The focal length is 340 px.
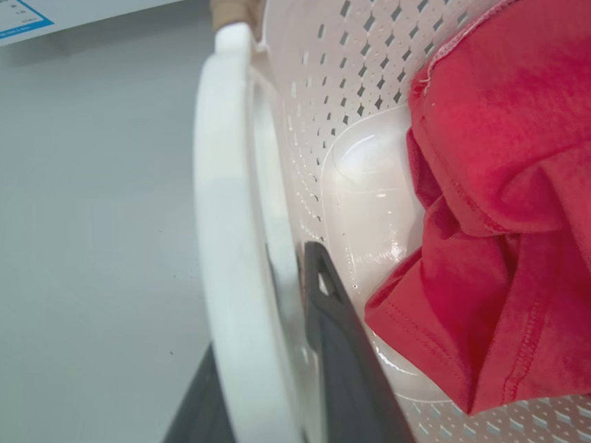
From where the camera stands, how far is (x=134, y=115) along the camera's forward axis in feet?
0.809

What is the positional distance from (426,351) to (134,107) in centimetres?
24.7

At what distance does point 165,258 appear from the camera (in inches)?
9.47

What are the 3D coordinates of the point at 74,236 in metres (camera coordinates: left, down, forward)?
(0.161, 0.011, 0.242)

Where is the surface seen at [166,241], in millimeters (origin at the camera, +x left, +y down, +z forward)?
(92, 15, 241)

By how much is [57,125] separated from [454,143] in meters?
0.265

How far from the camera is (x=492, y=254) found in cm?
15.6

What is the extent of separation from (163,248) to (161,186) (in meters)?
0.045

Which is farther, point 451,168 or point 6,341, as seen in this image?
point 6,341

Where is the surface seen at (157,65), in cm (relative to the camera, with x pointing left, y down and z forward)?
(9.9, -11.3, 24.8)

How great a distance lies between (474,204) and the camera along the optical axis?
0.508 feet

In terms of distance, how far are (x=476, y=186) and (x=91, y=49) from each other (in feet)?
0.893

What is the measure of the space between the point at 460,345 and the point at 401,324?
0.028m

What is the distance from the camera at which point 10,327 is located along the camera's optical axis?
23.8 centimetres

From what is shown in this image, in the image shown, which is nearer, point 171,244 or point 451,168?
point 451,168

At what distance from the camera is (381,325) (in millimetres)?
163

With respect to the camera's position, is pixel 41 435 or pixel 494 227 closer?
pixel 494 227

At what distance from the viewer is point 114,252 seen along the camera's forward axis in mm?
241

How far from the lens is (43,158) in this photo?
24.5 cm

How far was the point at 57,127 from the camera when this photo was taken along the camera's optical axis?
246 millimetres

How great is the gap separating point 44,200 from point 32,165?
0.028 metres
